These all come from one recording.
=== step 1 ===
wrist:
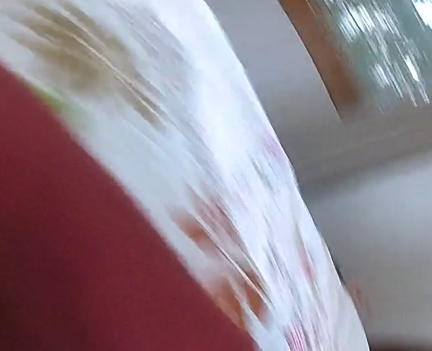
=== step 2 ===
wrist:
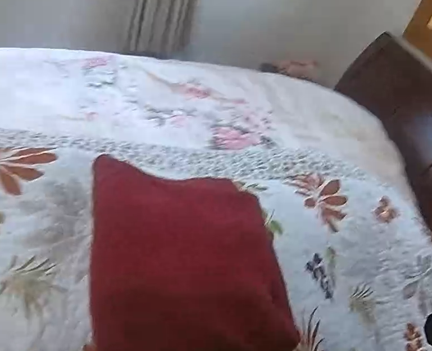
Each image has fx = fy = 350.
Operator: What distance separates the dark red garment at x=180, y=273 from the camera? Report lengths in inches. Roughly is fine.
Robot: 15 inches
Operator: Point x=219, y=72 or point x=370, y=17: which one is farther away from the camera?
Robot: point x=370, y=17
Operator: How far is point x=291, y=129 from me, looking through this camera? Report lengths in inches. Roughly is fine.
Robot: 47 inches
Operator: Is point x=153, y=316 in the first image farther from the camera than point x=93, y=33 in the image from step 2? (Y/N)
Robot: N
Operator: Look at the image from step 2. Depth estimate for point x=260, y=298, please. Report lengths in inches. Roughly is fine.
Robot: 15 inches
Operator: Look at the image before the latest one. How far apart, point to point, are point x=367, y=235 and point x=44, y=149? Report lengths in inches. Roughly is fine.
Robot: 78 inches
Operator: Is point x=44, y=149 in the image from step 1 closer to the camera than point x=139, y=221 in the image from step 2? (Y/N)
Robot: Y
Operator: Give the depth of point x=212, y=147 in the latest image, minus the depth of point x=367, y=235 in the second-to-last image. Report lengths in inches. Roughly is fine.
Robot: -32 inches
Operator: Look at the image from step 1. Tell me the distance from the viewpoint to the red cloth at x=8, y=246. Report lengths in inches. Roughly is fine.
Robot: 5 inches
